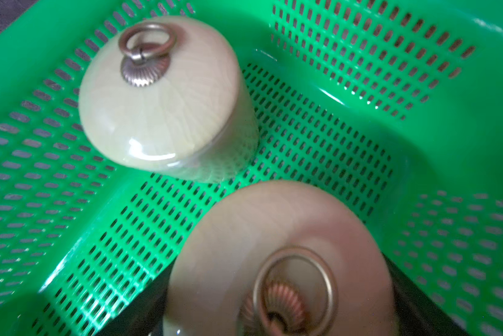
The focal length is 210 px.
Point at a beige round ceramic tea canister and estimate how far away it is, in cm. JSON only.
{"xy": [168, 112], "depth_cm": 9.6}
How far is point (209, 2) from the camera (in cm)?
16.6
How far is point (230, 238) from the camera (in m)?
0.073
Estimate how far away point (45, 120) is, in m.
0.127
